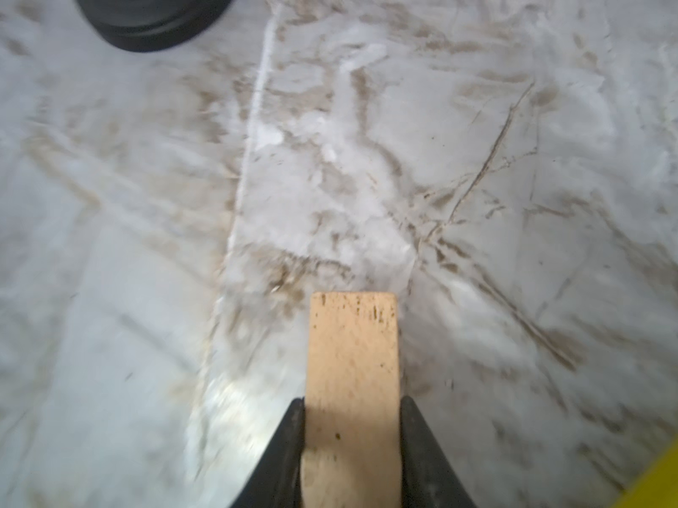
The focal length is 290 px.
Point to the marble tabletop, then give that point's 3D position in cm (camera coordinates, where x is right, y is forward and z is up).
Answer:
[129, 221], at (-11.8, 16.7, 1.7)

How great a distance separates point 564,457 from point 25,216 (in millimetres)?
301

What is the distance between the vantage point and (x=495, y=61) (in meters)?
0.157

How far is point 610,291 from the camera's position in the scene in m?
0.124

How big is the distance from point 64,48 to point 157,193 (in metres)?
0.136

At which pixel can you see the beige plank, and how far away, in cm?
(353, 348), 9.3 cm

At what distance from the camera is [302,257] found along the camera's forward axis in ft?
0.485

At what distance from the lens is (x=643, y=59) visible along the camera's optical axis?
0.478 ft

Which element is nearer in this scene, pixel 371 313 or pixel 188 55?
pixel 371 313

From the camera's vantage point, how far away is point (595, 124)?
141 mm

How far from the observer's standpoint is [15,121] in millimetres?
195

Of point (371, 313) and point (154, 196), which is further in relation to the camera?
point (154, 196)

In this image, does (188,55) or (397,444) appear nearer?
(397,444)

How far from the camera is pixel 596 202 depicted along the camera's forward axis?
0.133m

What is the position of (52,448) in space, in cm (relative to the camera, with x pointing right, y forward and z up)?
(-13.7, 14.4, -8.7)

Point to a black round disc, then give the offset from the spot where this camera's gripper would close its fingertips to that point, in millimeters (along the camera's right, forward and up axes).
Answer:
[150, 17], offset (-121, 86, 186)

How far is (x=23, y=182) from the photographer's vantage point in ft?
0.601

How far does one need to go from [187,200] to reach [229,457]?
0.124 m

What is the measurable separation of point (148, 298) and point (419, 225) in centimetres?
14.5

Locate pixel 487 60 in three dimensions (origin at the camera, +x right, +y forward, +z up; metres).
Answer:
(0.085, 0.158, 0.104)
